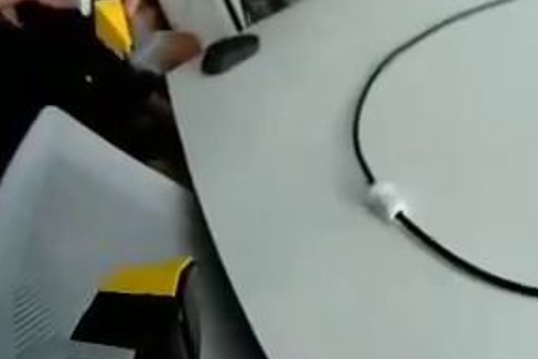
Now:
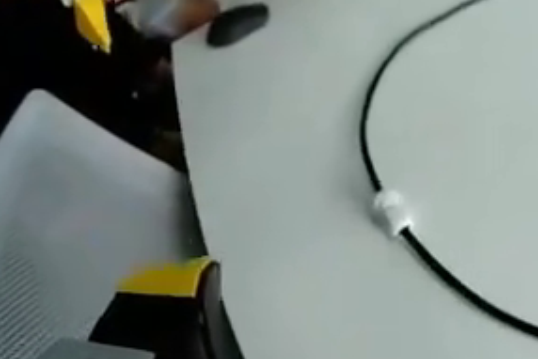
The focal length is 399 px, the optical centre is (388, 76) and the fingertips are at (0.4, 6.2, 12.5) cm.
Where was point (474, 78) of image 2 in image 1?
[453, 86]
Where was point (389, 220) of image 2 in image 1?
[384, 207]
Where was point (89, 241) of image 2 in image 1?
[104, 248]
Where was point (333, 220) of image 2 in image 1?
[333, 214]
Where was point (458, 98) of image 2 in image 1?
[439, 104]
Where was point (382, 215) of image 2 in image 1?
[378, 203]
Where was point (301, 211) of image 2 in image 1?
[304, 208]
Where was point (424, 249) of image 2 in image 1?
[418, 229]
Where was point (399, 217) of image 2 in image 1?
[393, 203]
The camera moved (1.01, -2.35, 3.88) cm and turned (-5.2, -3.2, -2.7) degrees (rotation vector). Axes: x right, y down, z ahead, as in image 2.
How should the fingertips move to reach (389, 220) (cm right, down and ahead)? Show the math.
In image 1: (384, 207)
Lens distortion: small
Without the rotation = (384, 207) rotated by (5.2, 3.2, 2.7) degrees = (401, 168)
Shift in y = 168 - 220 = -52 px
Pixels from centre = 168 - 76 = 92 px
Depth = (focal length * move down - pixels from centre * move ahead) / shift = (399 * (-2.35) - 92 * 3.88) / (-52) = (-937.65 - 356.96) / (-52) = -1294.61 / (-52) = 24.9 cm
Right of the camera ~ 0.0 cm
Down from the camera ~ 9.5 cm
Offset = (right, down, depth) - fingertips = (0.0, 9.5, 24.9) - (0.4, 6.2, 12.5) = (-0.4, 3.3, 12.4) cm
Is that point where the fingertips would close? no
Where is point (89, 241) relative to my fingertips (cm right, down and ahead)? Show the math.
In image 1: (104, 248)
Lens distortion: too large to triangulate
Depth ~ 22.7 cm
Right of the camera ~ -23.5 cm
Down from the camera ~ 13.0 cm
Offset = (right, down, depth) - fingertips = (-23.5, 13.0, 22.7) - (0.4, 6.2, 12.5) = (-23.9, 6.8, 10.2) cm
Is that point where the fingertips would close? no
